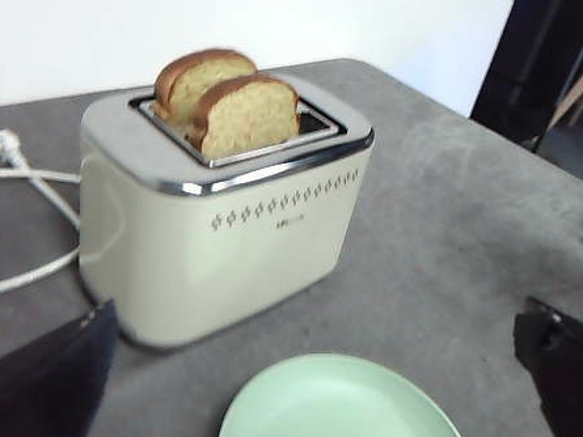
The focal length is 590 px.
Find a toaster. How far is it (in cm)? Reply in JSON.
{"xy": [195, 244], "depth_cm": 45.0}
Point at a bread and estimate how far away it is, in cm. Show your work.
Location: (245, 113)
Endpoints: (233, 79), (251, 149)
Size in the image = sqrt((251 - 233)^2 + (149 - 79)^2) = 72 px
Real size: about 6.0 cm
Distance = focal length * real size / size in the image = 590 * 6.0 / 72 = 49.2 cm
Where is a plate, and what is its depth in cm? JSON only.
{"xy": [329, 433], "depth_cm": 48.1}
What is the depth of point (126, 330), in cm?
50.7
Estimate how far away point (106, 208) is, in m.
0.469
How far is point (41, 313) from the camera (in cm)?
52.7
